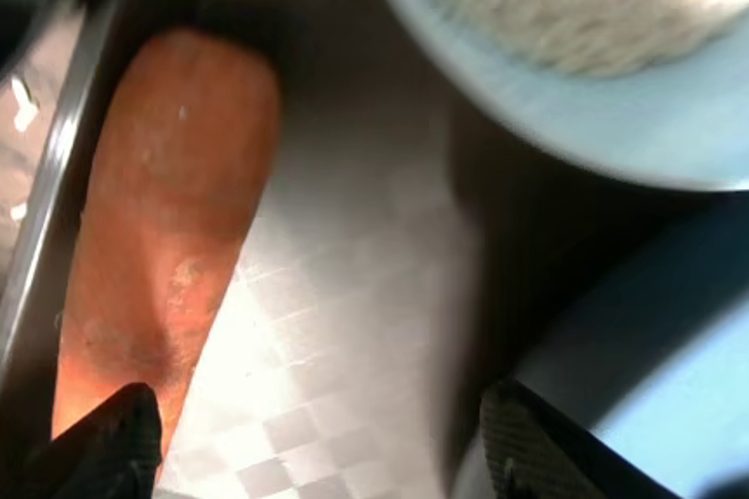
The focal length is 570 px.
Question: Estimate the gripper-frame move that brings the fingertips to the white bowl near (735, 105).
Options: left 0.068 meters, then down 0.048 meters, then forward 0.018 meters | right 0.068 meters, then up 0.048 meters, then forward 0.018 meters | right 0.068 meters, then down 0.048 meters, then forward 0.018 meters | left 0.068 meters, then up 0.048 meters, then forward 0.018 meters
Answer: right 0.068 meters, then up 0.048 meters, then forward 0.018 meters

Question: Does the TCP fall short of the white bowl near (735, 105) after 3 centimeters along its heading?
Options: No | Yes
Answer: No

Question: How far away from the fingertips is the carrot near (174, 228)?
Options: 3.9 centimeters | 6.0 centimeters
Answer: 3.9 centimeters

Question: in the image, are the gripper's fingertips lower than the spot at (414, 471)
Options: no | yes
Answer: no

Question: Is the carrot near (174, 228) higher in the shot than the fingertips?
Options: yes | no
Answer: yes

